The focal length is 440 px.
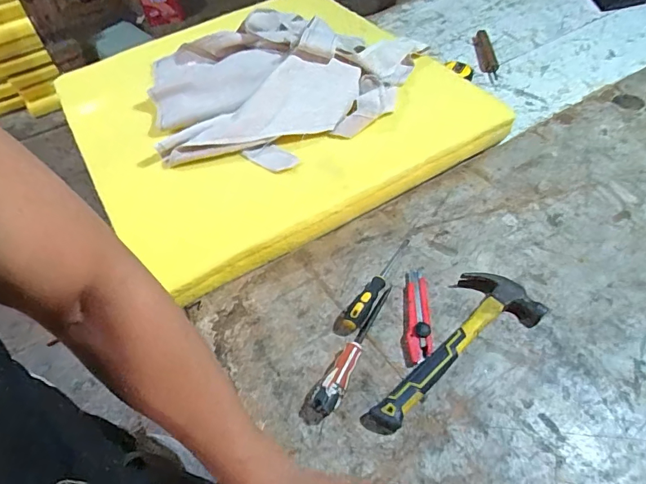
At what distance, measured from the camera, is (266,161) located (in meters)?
0.77

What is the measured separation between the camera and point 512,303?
1.992ft

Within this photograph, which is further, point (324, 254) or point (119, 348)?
point (324, 254)

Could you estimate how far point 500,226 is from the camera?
2.347ft

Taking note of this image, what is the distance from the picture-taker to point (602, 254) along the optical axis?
2.186 feet

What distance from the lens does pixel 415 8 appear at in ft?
3.61

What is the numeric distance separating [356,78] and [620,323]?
599 millimetres

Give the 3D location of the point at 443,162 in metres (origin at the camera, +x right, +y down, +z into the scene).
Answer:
(0.216, -0.143, 0.787)

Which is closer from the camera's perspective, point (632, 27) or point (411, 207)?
point (411, 207)

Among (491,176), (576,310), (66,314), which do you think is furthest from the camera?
(491,176)

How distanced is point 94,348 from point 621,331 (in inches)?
24.79

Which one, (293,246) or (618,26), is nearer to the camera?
(293,246)

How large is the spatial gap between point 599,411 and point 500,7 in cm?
103.7

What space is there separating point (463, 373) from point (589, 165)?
19.11 inches

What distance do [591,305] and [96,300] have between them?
0.62 m

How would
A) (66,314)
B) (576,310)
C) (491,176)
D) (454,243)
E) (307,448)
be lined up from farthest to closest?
(491,176), (454,243), (576,310), (307,448), (66,314)

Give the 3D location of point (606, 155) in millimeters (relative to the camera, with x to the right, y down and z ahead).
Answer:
(516, -159, 800)

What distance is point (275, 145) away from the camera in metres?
0.79

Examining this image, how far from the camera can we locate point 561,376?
554mm

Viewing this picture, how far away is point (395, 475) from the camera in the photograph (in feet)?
1.64

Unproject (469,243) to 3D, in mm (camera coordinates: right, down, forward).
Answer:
(233, 3, 696)

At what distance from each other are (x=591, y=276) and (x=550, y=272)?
0.06 m

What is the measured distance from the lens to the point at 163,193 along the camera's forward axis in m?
0.79
